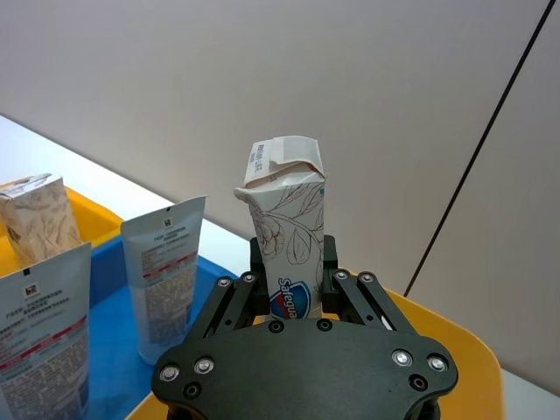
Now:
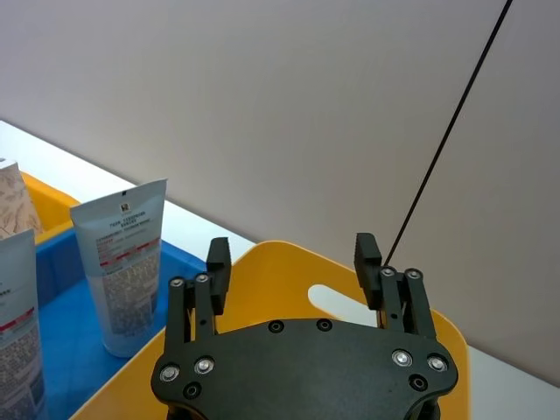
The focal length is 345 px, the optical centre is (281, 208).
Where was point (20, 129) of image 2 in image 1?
[59, 144]
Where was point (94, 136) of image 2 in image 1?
[128, 151]
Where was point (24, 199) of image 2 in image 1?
[67, 211]
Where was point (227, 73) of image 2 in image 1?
[257, 93]
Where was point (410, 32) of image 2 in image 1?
[439, 55]
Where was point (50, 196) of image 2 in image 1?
[90, 209]
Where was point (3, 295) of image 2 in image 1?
[61, 303]
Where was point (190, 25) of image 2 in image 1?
[223, 49]
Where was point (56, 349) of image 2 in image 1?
[95, 356]
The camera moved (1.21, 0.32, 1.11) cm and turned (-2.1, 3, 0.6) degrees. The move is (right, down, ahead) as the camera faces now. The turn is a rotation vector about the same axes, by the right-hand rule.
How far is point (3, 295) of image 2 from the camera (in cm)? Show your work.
Match in image 1: (61, 303)
Lens distortion: small
Without the rotation = (61, 303) rotated by (2.1, -3, -0.6) degrees = (38, 295)
Parallax in x = 38 − 3 = 35 px
Pixels from centre = 38 − 281 = -243 px
Depth = (focal length × move right − pixels from centre × move ahead) ÷ parallax = (345 × 1.21 − (-243) × 1.11) ÷ 35 = (417.45 − (-269.73)) ÷ 35 = 687.18 ÷ 35 = 19.6 cm
